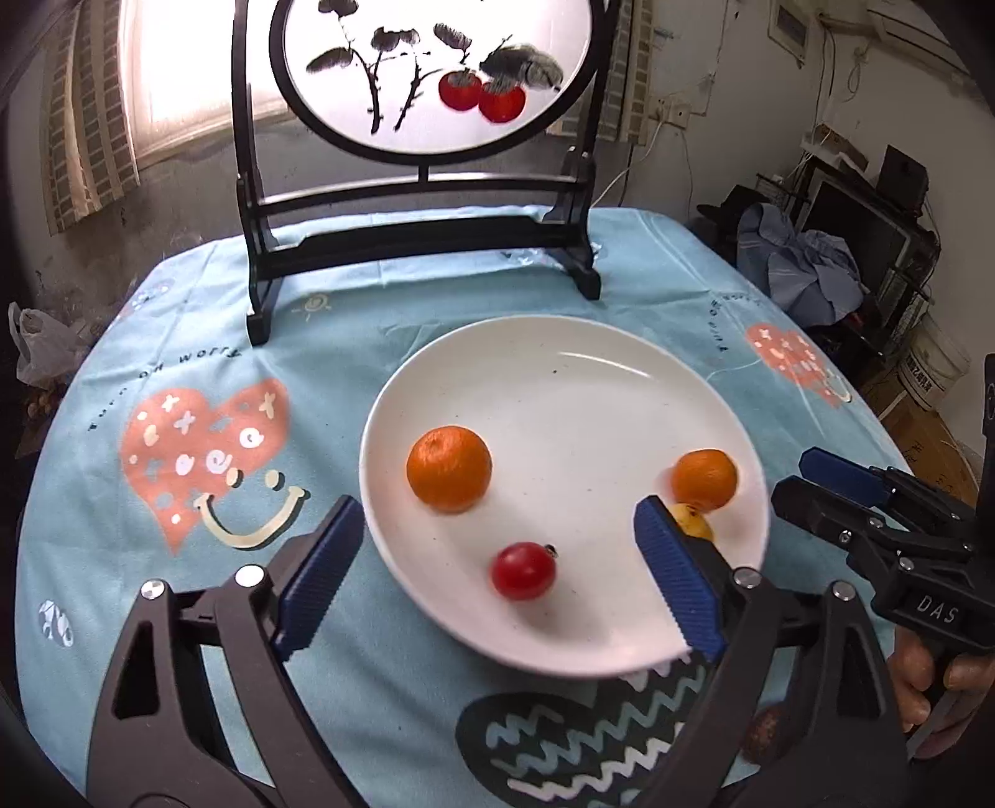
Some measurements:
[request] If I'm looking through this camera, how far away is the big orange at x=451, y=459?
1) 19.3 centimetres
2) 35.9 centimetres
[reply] 1
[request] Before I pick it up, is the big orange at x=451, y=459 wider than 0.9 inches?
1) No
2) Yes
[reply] 2
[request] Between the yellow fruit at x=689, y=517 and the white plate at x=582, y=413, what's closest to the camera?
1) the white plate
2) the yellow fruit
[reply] 2
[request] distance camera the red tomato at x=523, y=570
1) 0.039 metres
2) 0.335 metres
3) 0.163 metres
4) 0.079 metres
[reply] 3
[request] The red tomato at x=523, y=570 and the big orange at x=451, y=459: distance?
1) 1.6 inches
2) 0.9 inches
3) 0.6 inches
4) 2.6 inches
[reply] 4
